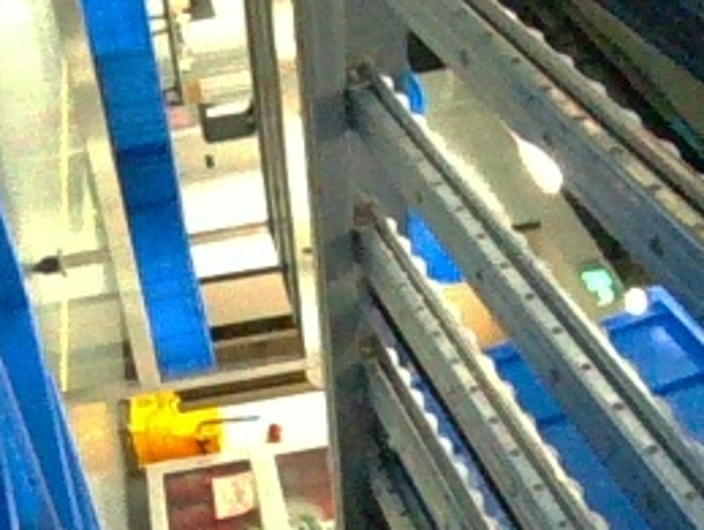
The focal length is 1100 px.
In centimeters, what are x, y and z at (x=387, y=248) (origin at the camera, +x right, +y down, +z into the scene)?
(3.0, -1.3, 102.6)

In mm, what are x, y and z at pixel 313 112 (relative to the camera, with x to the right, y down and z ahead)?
(-34, -125, 944)

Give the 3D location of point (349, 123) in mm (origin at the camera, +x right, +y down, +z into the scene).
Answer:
(-5, -119, 979)

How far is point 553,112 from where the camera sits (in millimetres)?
602

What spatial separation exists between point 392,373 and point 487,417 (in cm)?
26.6

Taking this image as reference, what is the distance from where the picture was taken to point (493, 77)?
26.61 inches

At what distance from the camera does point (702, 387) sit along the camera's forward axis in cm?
112.5

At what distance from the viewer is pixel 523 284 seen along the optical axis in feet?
2.437

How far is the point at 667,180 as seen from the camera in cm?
54.9

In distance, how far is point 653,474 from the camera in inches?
23.20

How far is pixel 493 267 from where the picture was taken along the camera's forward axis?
761 millimetres

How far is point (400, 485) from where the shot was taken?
1.192m

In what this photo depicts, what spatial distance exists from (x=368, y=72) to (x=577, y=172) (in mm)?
381

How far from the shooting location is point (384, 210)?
40.21 inches
